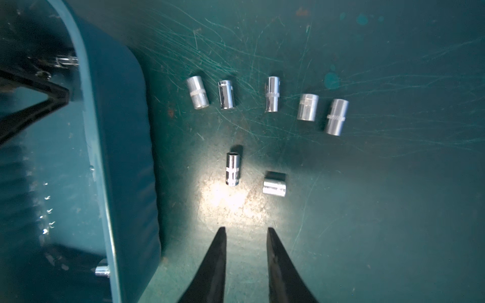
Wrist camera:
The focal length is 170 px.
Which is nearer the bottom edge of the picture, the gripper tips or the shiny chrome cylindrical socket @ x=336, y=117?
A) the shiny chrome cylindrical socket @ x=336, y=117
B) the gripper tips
B) the gripper tips
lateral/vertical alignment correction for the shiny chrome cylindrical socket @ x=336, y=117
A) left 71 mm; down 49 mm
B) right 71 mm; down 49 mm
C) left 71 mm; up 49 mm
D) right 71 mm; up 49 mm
D) right 71 mm; up 49 mm
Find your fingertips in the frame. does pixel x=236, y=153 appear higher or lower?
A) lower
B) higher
B) higher
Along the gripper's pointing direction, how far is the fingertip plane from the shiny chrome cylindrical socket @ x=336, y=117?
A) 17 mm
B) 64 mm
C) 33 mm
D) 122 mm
B) 64 mm
